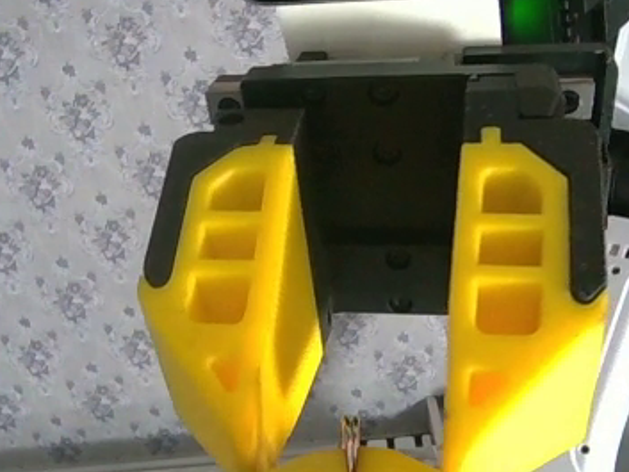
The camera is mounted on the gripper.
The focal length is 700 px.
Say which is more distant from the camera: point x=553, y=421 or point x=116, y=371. point x=116, y=371
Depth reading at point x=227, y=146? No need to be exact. 145 millimeters
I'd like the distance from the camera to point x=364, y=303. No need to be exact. 185 millimeters
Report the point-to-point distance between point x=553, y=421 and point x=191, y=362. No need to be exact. 60 millimeters
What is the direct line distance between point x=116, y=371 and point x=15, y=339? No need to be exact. 115 millimeters
